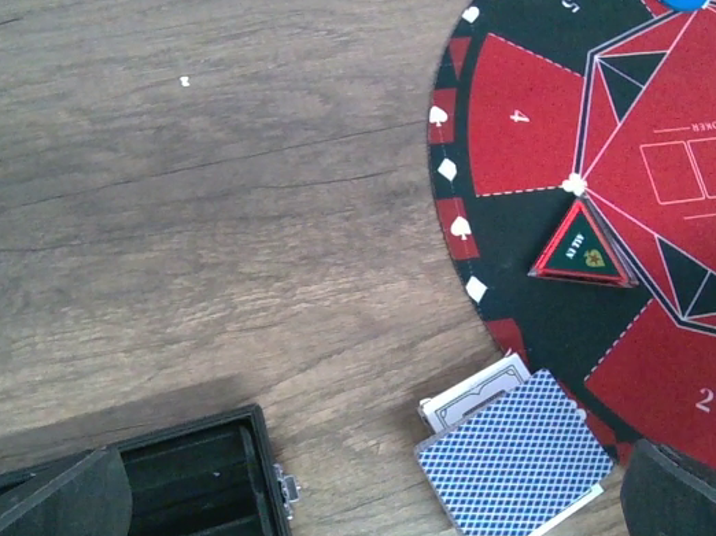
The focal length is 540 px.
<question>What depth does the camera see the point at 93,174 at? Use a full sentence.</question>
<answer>The estimated depth of the point at 93,174 from the camera is 34.9 centimeters.</answer>
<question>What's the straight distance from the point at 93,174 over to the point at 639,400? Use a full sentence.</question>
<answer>Measured point to point, the point at 93,174 and the point at 639,400 are 37.0 centimeters apart.</answer>
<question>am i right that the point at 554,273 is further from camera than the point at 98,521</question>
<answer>Yes.</answer>
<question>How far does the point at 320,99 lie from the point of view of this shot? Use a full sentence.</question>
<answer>Relative to the camera, the point at 320,99 sits at a depth of 37.5 centimeters.</answer>
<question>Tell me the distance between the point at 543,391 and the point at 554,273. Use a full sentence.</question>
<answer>The distance separating the point at 543,391 and the point at 554,273 is roughly 8.8 centimeters.</answer>
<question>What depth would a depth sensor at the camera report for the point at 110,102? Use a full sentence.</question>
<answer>Along the camera's viewing axis, the point at 110,102 is 36.5 centimeters out.</answer>
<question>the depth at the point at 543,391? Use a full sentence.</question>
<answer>In camera coordinates, the point at 543,391 has a depth of 28.2 centimeters.</answer>
